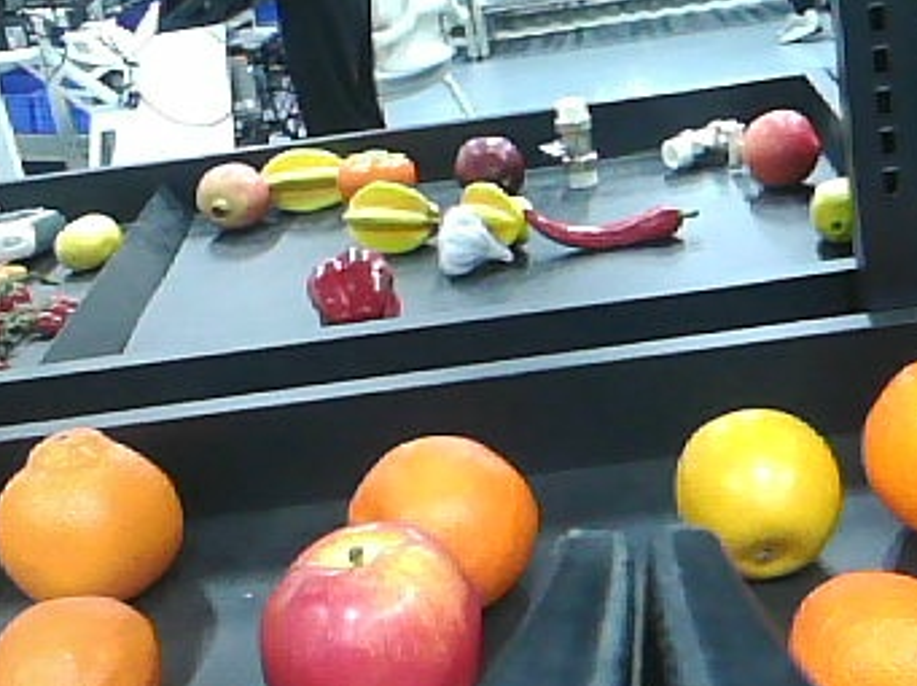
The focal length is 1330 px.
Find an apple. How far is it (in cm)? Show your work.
Position in the image: (375, 620)
Endpoints: (262, 638), (480, 638)
Size in pixels = 480 − 262 = 218 px
Real size ≈ 9.3 cm
Distance from the camera = focal length × real size ÷ size in pixels = 1330 × 9.3 ÷ 218 = 56.7 cm
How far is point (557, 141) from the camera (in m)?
1.59
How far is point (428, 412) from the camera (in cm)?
82.3
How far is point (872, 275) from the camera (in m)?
0.85
